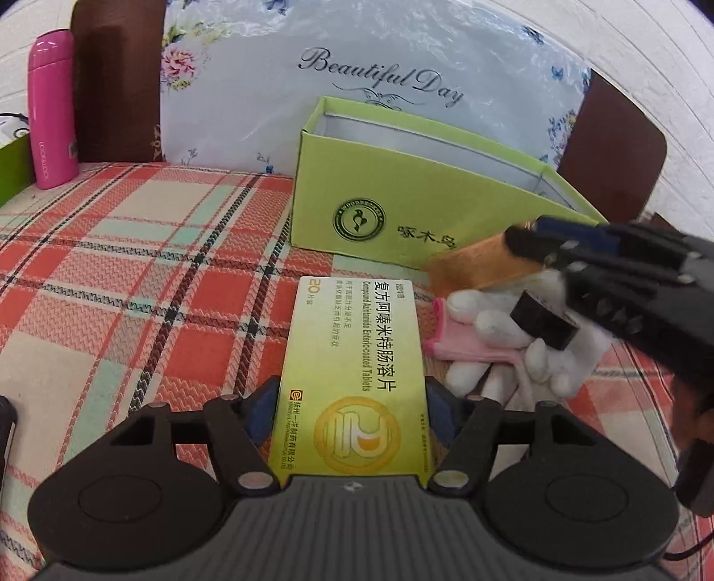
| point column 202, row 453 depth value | 4.9 inches |
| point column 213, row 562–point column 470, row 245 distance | 8.7 inches |
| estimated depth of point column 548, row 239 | 5.8 inches |
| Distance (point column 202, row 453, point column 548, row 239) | 7.6 inches |
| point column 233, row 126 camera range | 12.1 inches |
